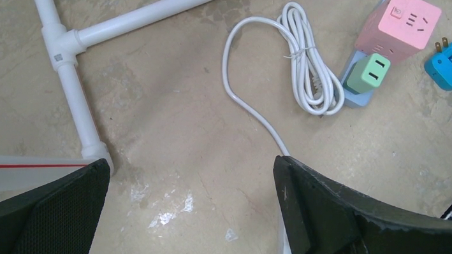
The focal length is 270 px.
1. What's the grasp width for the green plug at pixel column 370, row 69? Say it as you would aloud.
Forty-one millimetres
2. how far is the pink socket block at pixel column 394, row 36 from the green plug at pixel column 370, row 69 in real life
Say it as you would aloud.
Forty-five millimetres
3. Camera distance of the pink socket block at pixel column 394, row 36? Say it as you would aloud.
Three hundred eighteen millimetres
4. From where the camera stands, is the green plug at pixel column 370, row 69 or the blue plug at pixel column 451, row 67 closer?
The green plug
